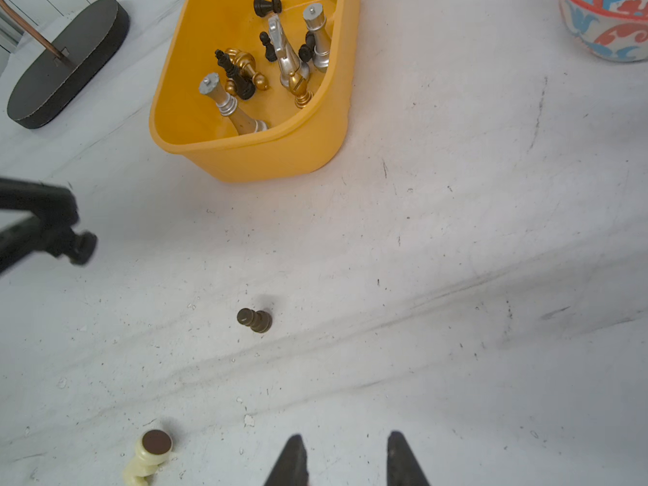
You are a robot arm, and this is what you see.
What offset, measured in the gripper's frame, separates the fingertips from the patterned bowl @ (637, 30)? Answer: right: 16.0 centimetres, up: 11.6 centimetres and forward: 15.2 centimetres
Estimate the vertical offset, in the gripper's own frame, from the end-effector axis to the storage box @ (244, 161). Answer: up: 4.3 centimetres
left shift needed to align gripper with the storage box @ (244, 161)? Answer: yes
teleop check: sideways distance from claw to the pawn @ (253, 320)? Answer: left: 6.5 centimetres
